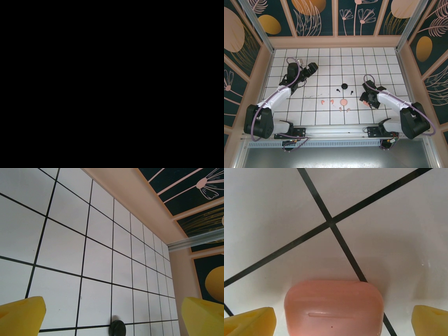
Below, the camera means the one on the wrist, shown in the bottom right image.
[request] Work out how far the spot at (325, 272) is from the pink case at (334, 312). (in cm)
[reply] 2.6
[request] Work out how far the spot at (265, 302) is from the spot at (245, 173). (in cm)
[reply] 8.3
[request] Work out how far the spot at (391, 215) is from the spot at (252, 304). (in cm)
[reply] 11.2
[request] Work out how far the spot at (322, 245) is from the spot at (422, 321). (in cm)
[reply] 7.1
